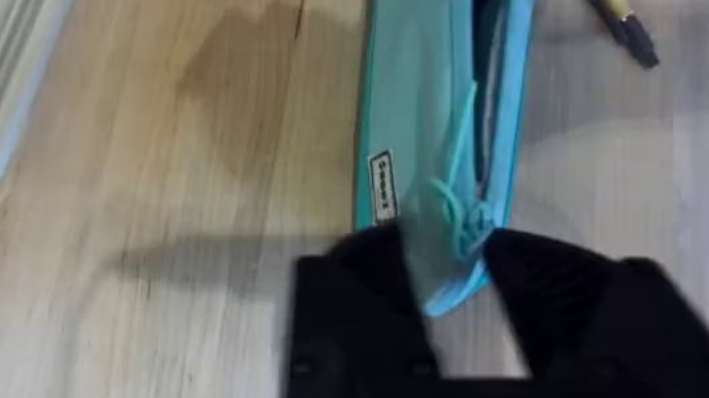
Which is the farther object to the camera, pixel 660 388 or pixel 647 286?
pixel 647 286

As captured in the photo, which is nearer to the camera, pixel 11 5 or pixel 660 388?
pixel 660 388

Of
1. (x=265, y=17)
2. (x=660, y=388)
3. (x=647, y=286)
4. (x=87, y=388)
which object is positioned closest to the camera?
(x=660, y=388)

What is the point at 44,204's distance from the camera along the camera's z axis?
25.3 centimetres

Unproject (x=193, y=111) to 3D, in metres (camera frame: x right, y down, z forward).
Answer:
(-0.091, -0.050, 0.272)

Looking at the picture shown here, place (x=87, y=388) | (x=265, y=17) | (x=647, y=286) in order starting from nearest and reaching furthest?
1. (x=647, y=286)
2. (x=87, y=388)
3. (x=265, y=17)

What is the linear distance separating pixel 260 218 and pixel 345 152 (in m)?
0.061

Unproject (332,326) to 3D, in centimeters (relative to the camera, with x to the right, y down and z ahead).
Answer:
(-0.5, 3.0, 11.4)

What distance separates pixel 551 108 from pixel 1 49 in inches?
12.16

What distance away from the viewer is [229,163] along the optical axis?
0.268m

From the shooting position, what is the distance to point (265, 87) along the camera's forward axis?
27.9cm

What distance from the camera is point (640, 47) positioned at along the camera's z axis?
0.987 feet

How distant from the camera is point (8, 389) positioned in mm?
233

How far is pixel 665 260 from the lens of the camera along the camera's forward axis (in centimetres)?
28.5

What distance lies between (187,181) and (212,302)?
68 mm

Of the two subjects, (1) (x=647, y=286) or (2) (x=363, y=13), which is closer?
(1) (x=647, y=286)

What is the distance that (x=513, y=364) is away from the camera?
264mm

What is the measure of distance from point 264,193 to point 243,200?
0.012 meters

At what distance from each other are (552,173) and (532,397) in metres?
0.218

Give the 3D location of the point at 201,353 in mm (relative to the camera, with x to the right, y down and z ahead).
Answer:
(-79, 80, 246)

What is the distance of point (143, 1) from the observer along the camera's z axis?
0.281 metres

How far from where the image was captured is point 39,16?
0.861 feet
